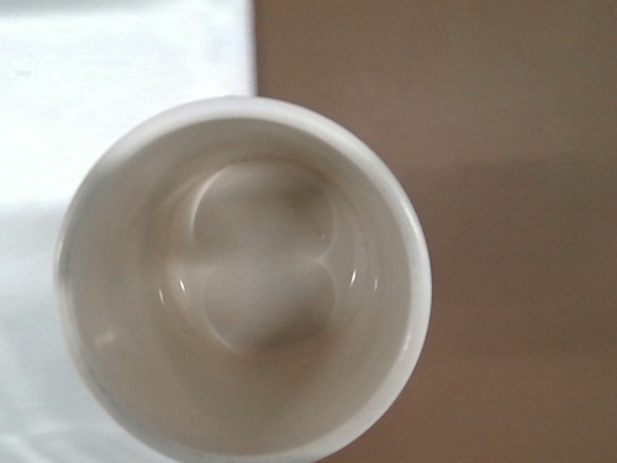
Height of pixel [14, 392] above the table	0.000 m
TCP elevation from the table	0.166 m
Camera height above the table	0.311 m
